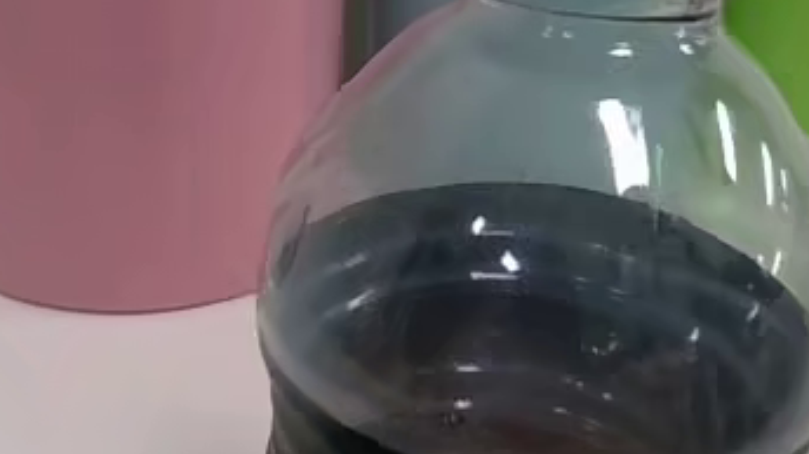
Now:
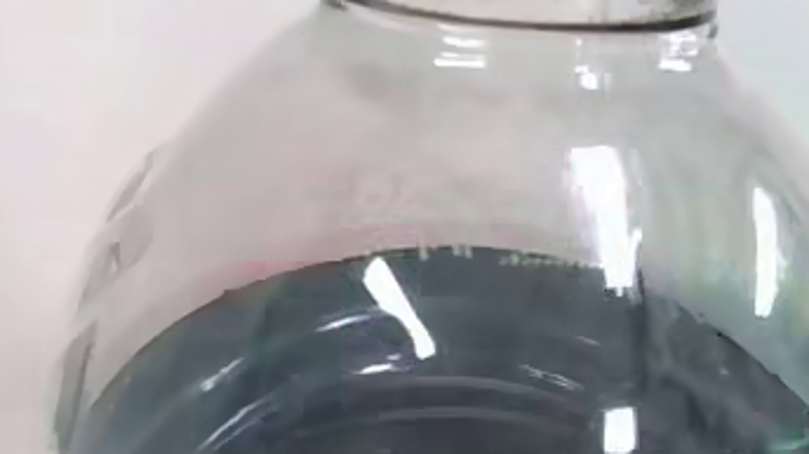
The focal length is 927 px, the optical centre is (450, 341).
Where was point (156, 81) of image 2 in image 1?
out of view
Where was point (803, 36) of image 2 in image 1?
out of view
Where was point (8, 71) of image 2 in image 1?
out of view
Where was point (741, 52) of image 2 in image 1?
out of view
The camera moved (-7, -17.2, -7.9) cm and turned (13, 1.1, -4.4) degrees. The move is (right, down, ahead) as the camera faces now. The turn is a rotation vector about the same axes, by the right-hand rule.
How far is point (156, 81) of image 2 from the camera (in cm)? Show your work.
Same point in image 1: out of view, so can't triangulate
Depth by eye ≈ 39.7 cm
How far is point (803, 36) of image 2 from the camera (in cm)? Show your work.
Same point in image 1: out of view, so can't triangulate
Depth by eye ≈ 53.2 cm
